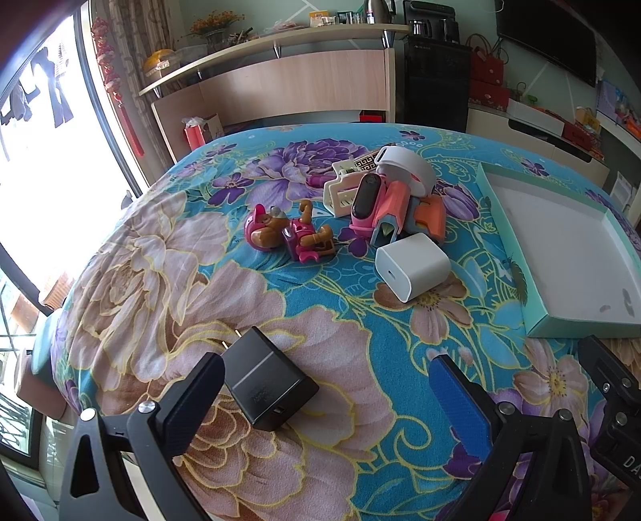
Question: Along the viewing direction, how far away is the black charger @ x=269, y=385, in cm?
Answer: Maybe 11.9cm.

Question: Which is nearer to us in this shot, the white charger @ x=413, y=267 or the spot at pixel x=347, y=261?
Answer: It's the white charger @ x=413, y=267.

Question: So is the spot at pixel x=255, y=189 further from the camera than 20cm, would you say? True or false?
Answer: True.

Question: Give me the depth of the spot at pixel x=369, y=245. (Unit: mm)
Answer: It's roughly 209mm from the lens.

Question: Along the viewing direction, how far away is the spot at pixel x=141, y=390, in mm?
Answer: About 145mm.

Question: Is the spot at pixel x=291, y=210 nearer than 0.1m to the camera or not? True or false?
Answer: False.

